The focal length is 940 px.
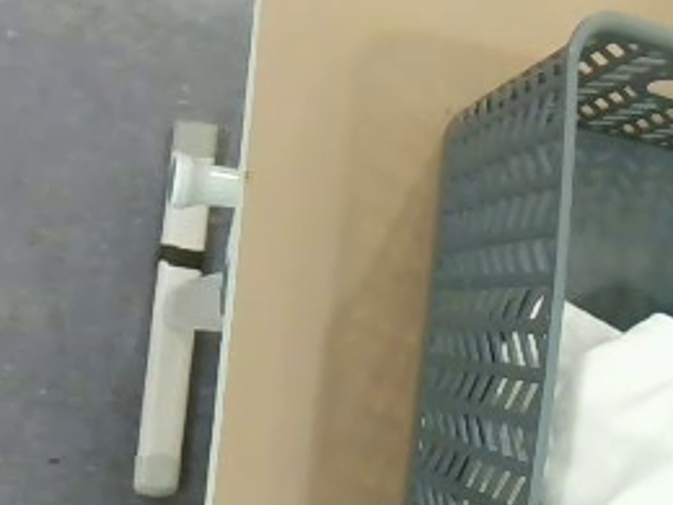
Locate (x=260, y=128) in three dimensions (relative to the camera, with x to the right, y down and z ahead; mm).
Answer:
(-34, -57, 422)

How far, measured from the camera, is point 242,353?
0.41 m

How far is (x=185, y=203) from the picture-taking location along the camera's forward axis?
125.2cm

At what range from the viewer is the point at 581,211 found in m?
0.47

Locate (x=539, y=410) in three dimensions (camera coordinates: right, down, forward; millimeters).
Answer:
(71, 53, 316)

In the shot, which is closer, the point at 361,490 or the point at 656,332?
the point at 656,332

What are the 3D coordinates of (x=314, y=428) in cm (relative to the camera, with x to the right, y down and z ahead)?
(-0.9, 8.0, 42.2)

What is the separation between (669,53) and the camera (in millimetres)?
351

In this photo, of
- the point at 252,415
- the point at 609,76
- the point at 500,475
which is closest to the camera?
the point at 500,475

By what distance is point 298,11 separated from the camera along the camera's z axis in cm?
43.0

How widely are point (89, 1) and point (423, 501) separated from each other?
104.9 centimetres

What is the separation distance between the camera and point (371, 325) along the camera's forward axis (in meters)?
0.43

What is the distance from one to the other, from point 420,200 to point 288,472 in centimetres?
14.1

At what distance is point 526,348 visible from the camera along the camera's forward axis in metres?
0.33

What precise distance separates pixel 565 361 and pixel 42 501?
1.00 m

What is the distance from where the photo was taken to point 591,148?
46.9 cm

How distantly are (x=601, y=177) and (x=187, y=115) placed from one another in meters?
0.91

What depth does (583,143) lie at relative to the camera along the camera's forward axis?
467 millimetres

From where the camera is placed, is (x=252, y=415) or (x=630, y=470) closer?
(x=630, y=470)

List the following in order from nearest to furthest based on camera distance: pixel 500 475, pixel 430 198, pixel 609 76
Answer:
pixel 500 475
pixel 609 76
pixel 430 198

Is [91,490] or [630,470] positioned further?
[91,490]

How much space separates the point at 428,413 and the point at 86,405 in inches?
35.84

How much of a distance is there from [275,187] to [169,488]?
2.976ft
